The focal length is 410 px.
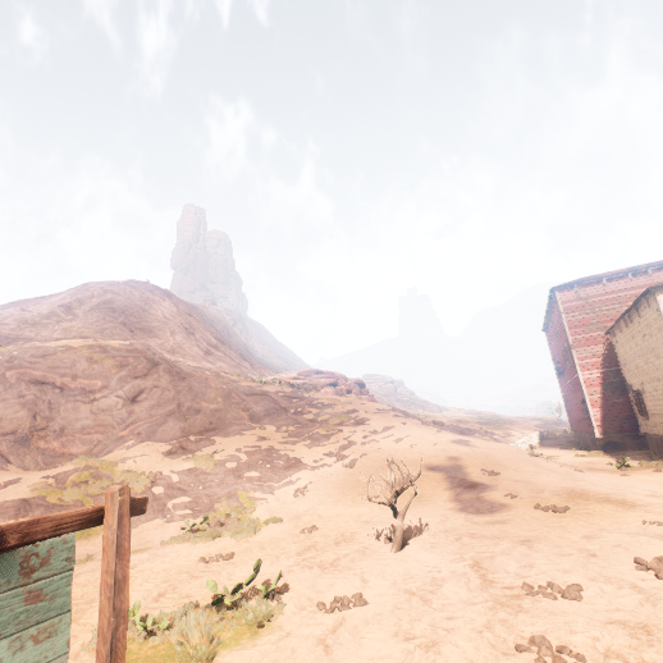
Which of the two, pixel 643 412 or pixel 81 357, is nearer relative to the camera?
pixel 643 412

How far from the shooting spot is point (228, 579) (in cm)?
859

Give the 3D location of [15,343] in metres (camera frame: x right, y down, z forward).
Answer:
(-24.68, 0.96, 31.90)

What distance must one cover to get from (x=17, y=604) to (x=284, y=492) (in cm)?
1483

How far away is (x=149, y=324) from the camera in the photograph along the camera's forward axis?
3954 cm

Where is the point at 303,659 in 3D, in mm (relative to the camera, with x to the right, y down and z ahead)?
(-335, 3932, 5097)

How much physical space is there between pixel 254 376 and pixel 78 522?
36.4 metres

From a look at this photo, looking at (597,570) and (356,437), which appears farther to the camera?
(356,437)

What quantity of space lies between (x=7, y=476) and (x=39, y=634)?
18.4 meters

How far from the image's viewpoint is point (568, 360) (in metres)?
30.1

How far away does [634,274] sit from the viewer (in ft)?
89.5

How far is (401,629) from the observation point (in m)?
5.63

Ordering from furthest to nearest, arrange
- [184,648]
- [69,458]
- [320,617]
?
[69,458], [320,617], [184,648]

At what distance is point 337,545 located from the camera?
1026cm

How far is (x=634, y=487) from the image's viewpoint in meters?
12.9

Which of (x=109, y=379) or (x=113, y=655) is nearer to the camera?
(x=113, y=655)

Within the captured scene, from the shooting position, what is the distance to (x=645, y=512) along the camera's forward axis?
33.2ft

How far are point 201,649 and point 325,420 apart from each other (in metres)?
18.3

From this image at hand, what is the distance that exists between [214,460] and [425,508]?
964 centimetres

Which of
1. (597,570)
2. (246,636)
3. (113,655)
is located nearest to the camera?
(113,655)

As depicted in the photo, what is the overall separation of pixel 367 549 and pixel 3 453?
1829 cm

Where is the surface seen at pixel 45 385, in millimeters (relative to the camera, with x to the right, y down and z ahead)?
(-15987, 3037, 22912)

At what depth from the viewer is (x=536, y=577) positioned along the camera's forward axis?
270 inches
